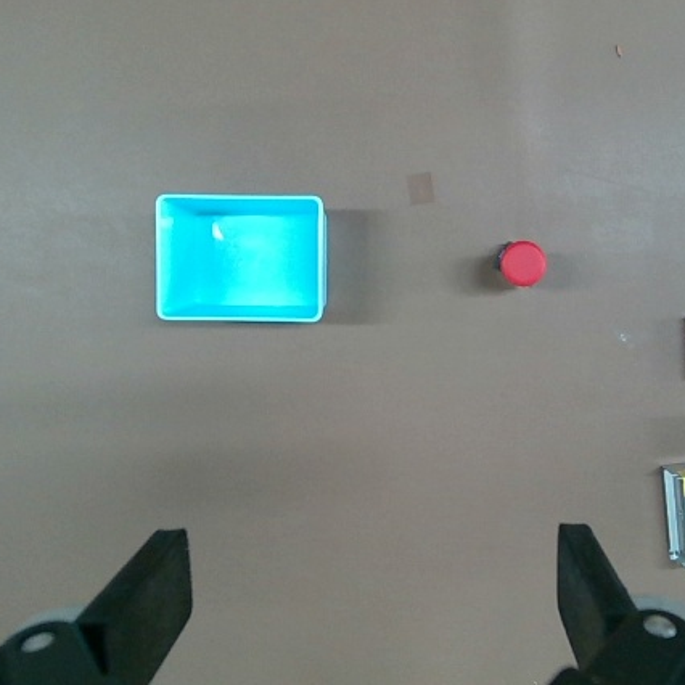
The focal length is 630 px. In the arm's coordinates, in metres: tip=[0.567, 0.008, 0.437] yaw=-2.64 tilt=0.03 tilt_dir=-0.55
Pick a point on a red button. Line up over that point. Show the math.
Red button: at (525, 259)
Where the gripper would land: (414, 342)
Offset right in the image ≈ 0.097 m
Offset up in the image ≈ 0.078 m
Image right, in the arm's axes = (cos(yaw), sin(yaw)) = (cos(-2.64), sin(-2.64)) = (-0.877, -0.481)
Image up, in the arm's axes = (-sin(yaw), cos(yaw)) = (0.481, -0.877)
Move = offset right × image right + offset up × image up = 0.097 × (-0.877, -0.481) + 0.078 × (0.481, -0.877) = (-0.048, -0.115) m
Target = tip + move = (0.567, 0.008) + (-0.048, -0.115) = (0.519, -0.107) m
Length of the move = √((-0.048)² + (-0.115)²) = 0.125 m
Lined up before the move (within 0.02 m)? 0.125 ≥ 0.02, so no
